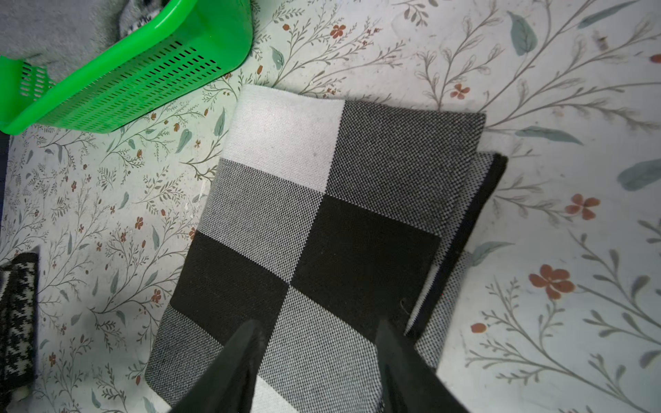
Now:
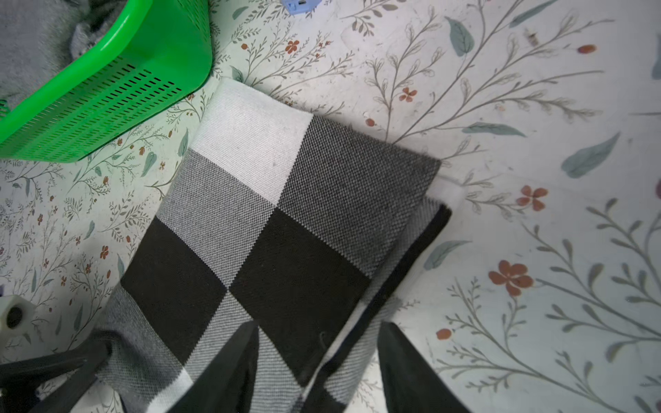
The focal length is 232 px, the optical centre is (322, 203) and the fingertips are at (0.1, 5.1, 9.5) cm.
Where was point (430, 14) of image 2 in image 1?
[491, 7]
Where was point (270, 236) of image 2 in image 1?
[323, 223]
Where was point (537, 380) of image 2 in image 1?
[568, 378]
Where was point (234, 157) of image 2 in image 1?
[271, 157]
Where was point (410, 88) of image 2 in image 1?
[463, 85]
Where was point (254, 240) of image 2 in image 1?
[308, 230]
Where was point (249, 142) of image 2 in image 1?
[283, 139]
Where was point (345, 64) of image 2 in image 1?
[394, 54]
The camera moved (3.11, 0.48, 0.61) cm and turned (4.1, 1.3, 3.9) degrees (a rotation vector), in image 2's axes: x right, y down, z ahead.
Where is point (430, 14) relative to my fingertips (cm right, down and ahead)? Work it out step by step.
Match in image 1: (491, 7)
Lens distortion: small
Corrected for the turn = (491, 7) rotated by (-4.1, -1.3, -3.9) degrees = (462, 27)
Disparity in x = 462 - 430 = 32 px
Pixels from centre = 462 - 322 = 140 px
Depth = (focal length · move right - pixels from centre · move ahead) / disparity = (232 · 3.11 - 140 · 0.61) / 32 = (721.52 - 85.4) / 32 = 636.12 / 32 = 19.9 cm
Right of the camera ≈ 9.3 cm
Down from the camera ≈ -15.2 cm
From the fingertips = (right, down, depth) - fingertips = (9.3, -15.2, 19.9) - (0.1, 5.1, 9.5) = (9.2, -20.3, 10.4) cm
If I closed now, would that point be between the fingertips? no
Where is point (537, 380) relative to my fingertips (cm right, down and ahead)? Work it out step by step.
Match in image 1: (568, 378)
Lens distortion: small
Corrected for the turn = (568, 378) rotated by (-4.1, -1.3, -3.9) degrees = (582, 383)
Disparity in x = 582 - 537 = 45 px
Pixels from centre = 582 - 322 = 260 px
Depth = (focal length · move right - pixels from centre · move ahead) / disparity = (232 · 3.11 - 260 · 0.61) / 45 = (721.52 - 158.6) / 45 = 562.92 / 45 = 12.5 cm
Right of the camera ≈ 11.6 cm
Down from the camera ≈ 8.9 cm
From the fingertips = (right, down, depth) - fingertips = (11.6, 8.9, 12.5) - (0.1, 5.1, 9.5) = (11.5, 3.8, 3.0) cm
If I closed now, would that point be between the fingertips? no
